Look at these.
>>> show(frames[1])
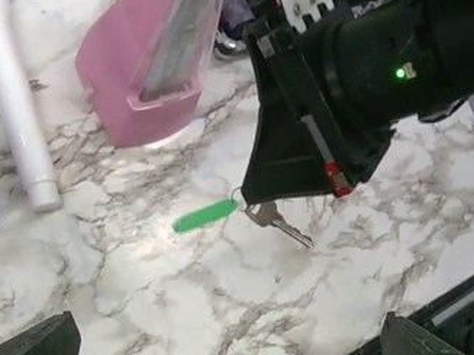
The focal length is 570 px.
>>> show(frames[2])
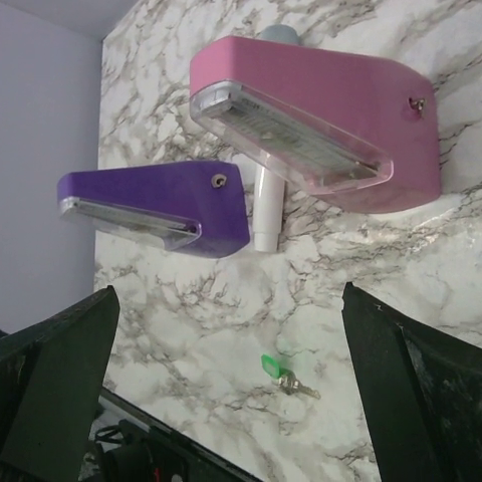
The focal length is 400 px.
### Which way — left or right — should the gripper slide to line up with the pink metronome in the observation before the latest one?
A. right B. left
B

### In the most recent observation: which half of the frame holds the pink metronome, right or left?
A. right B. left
A

